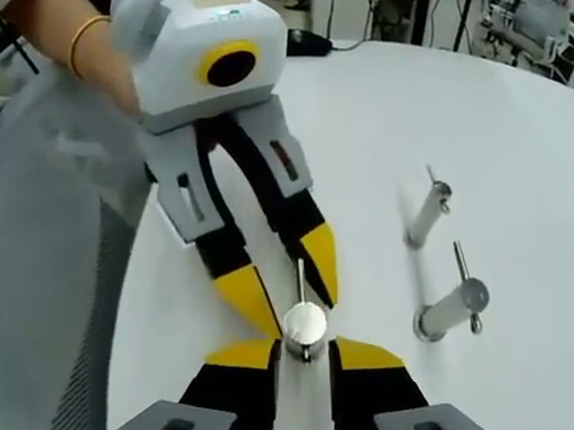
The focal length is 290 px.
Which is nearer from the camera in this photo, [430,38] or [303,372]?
[303,372]

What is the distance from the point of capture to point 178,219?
131mm

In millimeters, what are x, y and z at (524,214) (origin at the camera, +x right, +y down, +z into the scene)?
(236, -1, 211)

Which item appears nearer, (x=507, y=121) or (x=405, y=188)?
(x=405, y=188)

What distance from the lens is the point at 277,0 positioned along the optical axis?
3134mm

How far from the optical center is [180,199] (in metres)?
0.132

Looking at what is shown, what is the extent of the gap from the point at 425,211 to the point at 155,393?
0.221 metres

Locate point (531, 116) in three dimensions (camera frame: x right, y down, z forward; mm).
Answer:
(388, -159, 308)

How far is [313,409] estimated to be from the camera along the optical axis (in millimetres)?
145

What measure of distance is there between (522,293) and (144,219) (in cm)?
33.4

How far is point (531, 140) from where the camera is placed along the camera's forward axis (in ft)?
0.900

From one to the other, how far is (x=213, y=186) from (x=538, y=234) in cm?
28.9

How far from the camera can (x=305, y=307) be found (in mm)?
121

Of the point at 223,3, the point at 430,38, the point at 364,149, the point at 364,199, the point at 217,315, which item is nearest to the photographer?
the point at 223,3

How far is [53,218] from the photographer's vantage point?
7.21 inches

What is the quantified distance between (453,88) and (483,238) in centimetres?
26.1

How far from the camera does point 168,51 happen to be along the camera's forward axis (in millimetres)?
87
